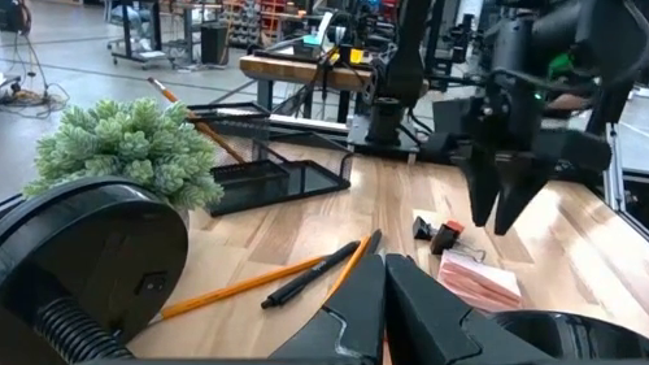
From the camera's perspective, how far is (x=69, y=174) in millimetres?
315

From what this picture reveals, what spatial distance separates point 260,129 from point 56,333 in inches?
15.59

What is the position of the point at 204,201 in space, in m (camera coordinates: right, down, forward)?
(-0.097, 0.016, 0.350)

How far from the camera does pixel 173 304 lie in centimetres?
33.0

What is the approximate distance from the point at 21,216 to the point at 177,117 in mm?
173

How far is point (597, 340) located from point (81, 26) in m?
6.421

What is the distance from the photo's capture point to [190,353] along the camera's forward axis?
0.288 meters

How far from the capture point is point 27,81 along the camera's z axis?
3832 millimetres

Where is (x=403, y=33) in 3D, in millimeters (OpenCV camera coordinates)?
(122, -229, 649)

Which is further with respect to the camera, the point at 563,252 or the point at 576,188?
the point at 576,188

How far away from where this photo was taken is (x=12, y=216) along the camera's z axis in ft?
0.702

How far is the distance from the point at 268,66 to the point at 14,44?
3.814m

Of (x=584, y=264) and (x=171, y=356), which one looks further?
(x=584, y=264)

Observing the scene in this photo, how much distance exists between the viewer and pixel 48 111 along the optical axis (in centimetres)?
352.2

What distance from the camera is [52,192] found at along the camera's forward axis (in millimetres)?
224

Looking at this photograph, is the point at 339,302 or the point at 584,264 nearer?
the point at 339,302

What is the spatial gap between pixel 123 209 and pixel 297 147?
50.0 centimetres

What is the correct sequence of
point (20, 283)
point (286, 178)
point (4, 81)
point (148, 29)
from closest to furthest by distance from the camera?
point (20, 283)
point (286, 178)
point (4, 81)
point (148, 29)

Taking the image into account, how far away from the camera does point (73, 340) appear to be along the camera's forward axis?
0.201 m

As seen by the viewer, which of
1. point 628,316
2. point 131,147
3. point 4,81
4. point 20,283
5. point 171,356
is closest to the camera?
point 20,283

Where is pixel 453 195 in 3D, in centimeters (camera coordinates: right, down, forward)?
(18.8, 1.9, 60.0)

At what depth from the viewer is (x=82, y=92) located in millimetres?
3631

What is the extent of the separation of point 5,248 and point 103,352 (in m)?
0.067
